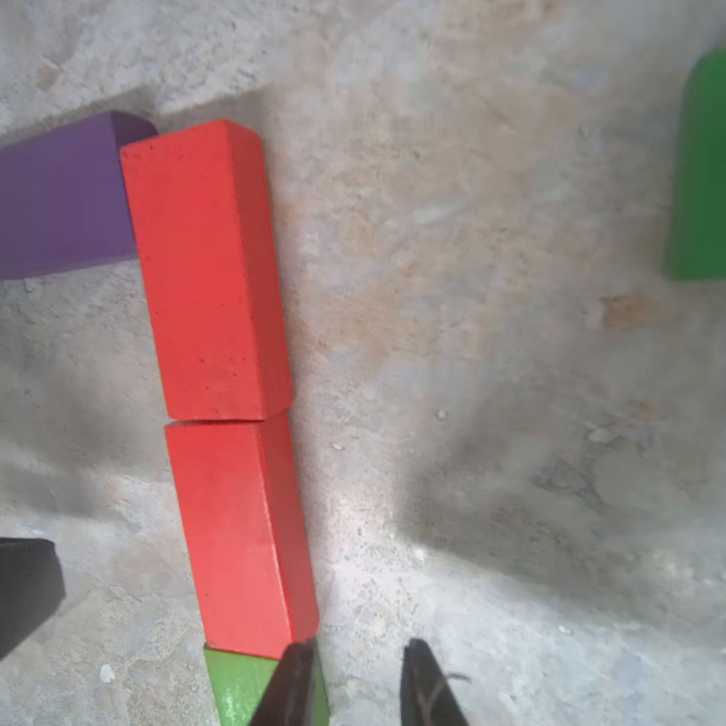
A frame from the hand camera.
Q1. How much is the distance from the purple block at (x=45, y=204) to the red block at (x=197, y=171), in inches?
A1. 1.9 inches.

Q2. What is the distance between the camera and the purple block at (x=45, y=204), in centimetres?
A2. 12.2 centimetres.

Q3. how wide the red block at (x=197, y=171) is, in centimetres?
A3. 3.2 centimetres.

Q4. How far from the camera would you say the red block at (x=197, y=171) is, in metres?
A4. 0.104 metres.

